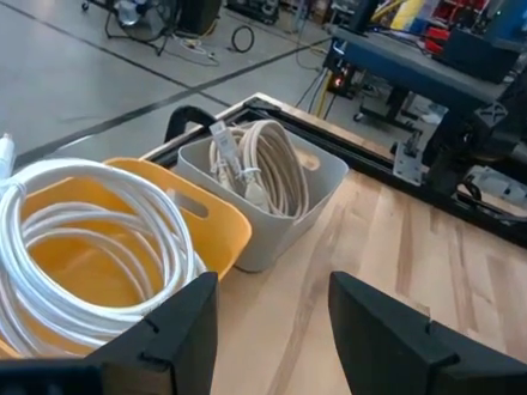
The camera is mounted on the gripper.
[request] Relative to the gripper, is the orange bin at <82, 268> positioned on the left or the right in this image?
[reply] Left.
[request] to line up with the white bin at <278, 229>, should the gripper go left or right?
[reply] Right.
